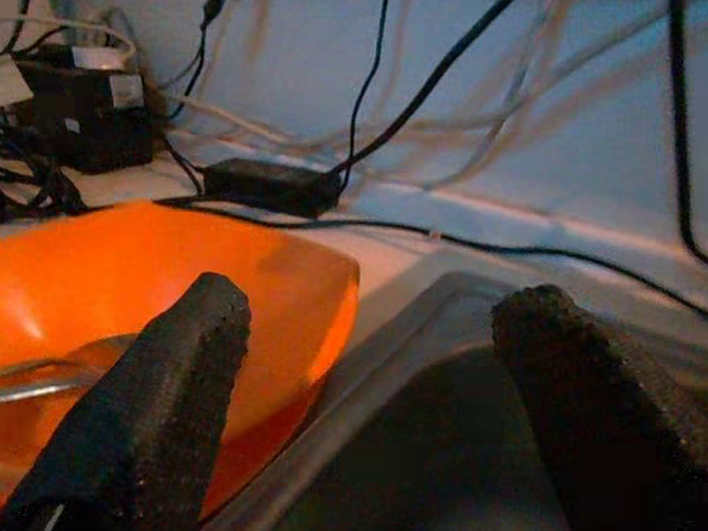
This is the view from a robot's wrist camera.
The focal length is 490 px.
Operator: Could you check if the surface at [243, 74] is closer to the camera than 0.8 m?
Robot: yep
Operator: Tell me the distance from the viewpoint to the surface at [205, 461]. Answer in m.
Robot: Estimated at 0.074 m.
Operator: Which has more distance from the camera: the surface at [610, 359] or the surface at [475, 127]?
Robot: The surface at [475, 127] is further.
